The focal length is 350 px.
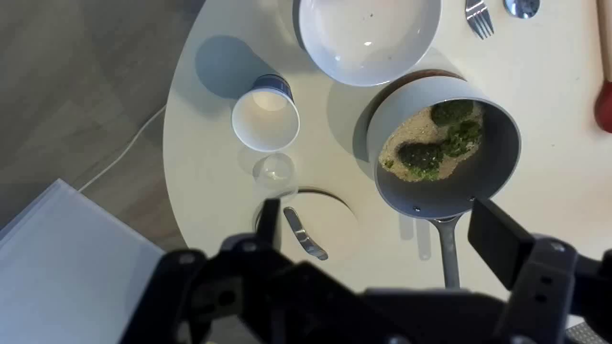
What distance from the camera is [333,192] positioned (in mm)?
658

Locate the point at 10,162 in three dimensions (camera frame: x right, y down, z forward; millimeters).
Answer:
(-1201, -45, 1416)

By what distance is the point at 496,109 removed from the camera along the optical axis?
0.459m

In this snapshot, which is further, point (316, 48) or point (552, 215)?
point (552, 215)

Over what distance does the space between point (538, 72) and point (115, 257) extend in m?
1.572

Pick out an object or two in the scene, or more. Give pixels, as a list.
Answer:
- clear glass (276,172)

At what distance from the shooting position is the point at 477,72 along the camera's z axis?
0.539 meters

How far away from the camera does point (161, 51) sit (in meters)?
1.211

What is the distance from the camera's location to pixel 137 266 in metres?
1.538

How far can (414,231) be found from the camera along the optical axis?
2.363 ft

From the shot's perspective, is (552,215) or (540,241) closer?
(540,241)

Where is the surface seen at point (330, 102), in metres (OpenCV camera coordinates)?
(0.034, -0.114, 0.559)

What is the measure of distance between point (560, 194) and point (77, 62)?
146.5cm

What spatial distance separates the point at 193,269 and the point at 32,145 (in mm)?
1664

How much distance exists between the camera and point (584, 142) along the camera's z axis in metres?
0.614

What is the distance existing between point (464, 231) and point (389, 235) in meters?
0.156

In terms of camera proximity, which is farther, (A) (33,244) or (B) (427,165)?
(A) (33,244)

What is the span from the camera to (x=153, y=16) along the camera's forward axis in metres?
1.151
